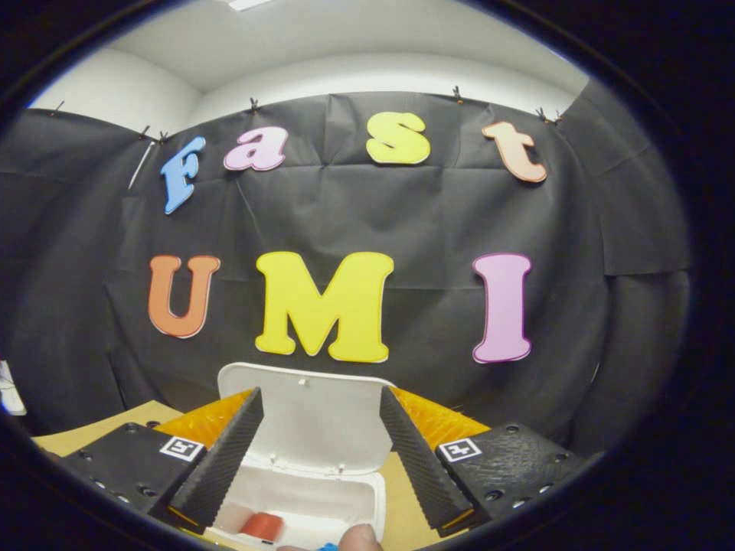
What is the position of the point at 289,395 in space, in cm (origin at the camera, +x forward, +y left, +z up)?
(20.0, 7.0, -13.1)

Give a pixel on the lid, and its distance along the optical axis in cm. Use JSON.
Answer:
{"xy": [311, 417], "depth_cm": 20.4}

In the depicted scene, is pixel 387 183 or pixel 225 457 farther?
pixel 387 183

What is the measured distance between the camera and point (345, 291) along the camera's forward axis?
57.1 cm

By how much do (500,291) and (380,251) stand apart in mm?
315

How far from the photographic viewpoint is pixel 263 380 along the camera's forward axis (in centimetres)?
19.7

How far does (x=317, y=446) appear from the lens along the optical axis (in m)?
0.212

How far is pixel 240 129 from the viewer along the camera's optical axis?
0.684 metres

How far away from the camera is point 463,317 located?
1.771ft

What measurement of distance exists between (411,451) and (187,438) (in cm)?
9.8

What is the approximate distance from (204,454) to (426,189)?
0.685 metres

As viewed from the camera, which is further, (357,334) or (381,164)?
(381,164)

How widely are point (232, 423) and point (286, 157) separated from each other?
2.538ft

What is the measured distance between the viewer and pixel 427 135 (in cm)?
62.6

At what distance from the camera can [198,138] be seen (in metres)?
0.670

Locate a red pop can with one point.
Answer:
(261, 525)

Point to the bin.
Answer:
(299, 505)

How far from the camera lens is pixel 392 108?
0.652m

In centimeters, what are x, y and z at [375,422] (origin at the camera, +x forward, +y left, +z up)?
(20.0, -1.5, -16.1)
